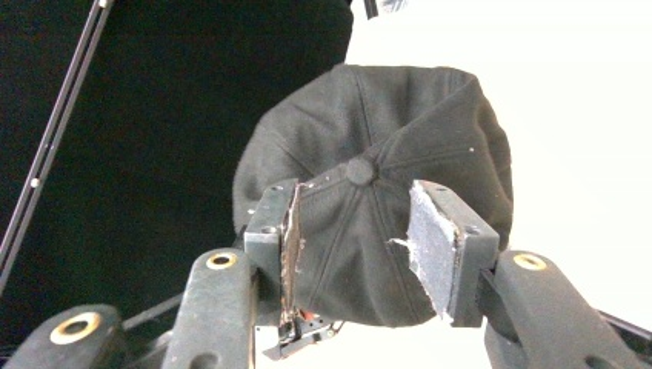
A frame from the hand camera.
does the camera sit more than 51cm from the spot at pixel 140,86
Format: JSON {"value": true}
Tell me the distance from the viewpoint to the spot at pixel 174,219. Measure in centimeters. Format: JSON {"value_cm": 124.3}
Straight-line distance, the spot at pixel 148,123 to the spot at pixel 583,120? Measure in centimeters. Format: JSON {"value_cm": 114.1}
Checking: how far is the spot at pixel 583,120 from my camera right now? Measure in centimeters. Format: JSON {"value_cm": 37.1}
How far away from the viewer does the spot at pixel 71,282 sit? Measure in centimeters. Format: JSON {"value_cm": 112.1}
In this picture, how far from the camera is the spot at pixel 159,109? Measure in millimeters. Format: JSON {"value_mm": 1102}
